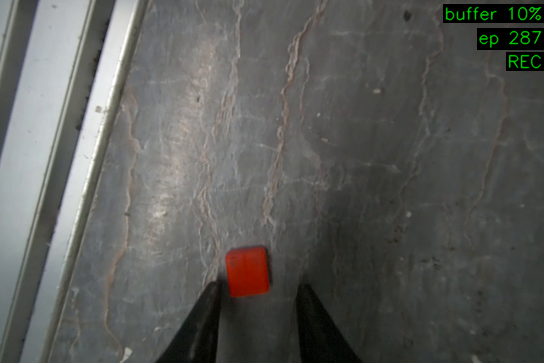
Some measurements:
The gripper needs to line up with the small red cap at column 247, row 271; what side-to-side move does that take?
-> left 0.7 cm
